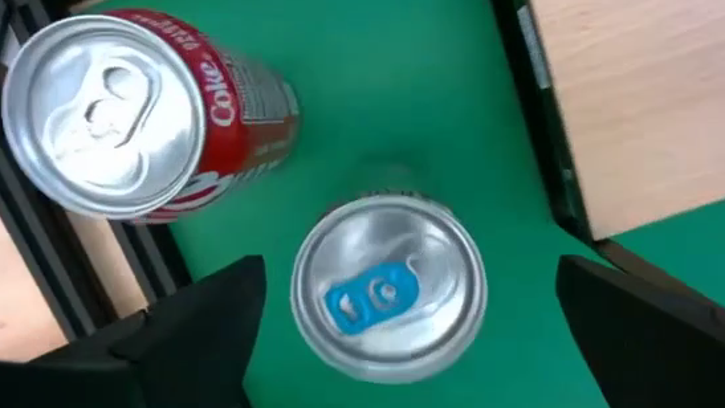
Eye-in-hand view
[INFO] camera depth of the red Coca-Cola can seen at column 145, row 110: 0.104 meters
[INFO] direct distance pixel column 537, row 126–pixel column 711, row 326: 0.166 meters
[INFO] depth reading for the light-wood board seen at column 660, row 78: 0.177 meters
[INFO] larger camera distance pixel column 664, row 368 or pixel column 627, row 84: pixel column 627, row 84
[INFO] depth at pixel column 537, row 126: 0.217 meters
